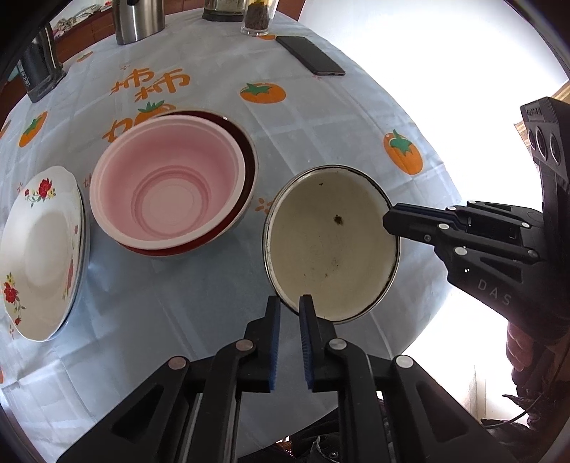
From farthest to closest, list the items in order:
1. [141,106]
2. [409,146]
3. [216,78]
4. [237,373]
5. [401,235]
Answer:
[409,146], [216,78], [141,106], [401,235], [237,373]

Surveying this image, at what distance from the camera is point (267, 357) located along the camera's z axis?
0.245 ft

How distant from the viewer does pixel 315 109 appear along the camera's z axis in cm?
26.1

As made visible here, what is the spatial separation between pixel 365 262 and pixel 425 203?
181mm

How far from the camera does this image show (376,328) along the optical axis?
0.669 ft

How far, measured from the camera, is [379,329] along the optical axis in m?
0.205

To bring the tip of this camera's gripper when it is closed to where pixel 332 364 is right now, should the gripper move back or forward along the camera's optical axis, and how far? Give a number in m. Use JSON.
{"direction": "back", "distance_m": 0.059}

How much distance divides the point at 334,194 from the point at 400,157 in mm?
203

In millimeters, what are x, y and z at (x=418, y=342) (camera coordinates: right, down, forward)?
(160, 119, 214)

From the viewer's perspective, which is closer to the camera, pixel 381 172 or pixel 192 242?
pixel 192 242

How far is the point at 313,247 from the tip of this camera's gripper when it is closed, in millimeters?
62

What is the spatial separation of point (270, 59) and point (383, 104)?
0.716ft

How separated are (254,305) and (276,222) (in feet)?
0.258

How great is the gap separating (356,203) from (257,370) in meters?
0.141

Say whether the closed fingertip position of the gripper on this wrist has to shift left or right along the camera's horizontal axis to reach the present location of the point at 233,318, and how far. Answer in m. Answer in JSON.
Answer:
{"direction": "left", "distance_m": 0.045}

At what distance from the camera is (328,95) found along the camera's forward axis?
27.8cm

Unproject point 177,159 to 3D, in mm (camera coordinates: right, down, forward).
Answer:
(-98, -77, 167)

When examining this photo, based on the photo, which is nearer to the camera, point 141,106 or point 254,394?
point 254,394

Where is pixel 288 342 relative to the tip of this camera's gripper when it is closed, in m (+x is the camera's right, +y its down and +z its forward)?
(0.002, 0.052, 0.052)

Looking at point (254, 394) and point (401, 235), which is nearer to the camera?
point (401, 235)

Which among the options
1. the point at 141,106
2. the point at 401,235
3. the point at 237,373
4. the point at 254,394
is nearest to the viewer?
the point at 237,373

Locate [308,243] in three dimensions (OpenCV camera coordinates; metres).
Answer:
(0.017, -0.002, 0.175)

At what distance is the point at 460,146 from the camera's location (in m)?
0.412

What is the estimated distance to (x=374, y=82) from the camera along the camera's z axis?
1.088 feet

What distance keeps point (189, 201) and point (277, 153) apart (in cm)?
11.1

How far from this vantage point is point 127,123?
0.190 m

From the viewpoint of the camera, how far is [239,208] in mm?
137
